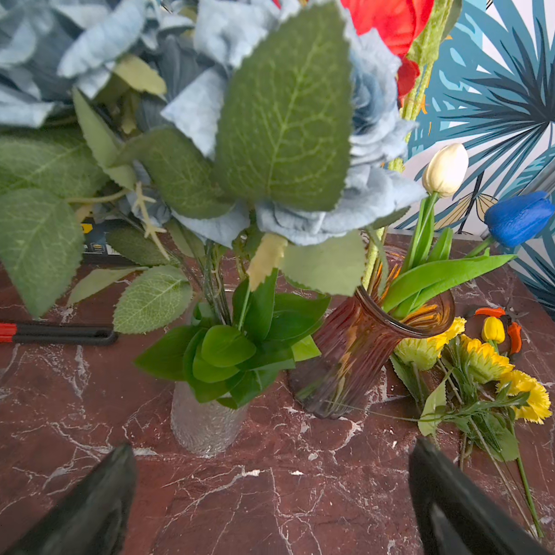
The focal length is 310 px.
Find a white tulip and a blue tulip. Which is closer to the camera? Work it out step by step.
White tulip: at (447, 168), depth ≈ 27.8 cm
Blue tulip: at (518, 216), depth ≈ 23.4 cm
Depths: 23.4 < 27.8
Closer: blue tulip
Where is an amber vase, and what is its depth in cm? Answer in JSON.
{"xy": [358, 338], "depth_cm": 30.6}
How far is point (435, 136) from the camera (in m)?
0.604
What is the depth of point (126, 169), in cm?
11.4
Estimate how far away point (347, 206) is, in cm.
9.7
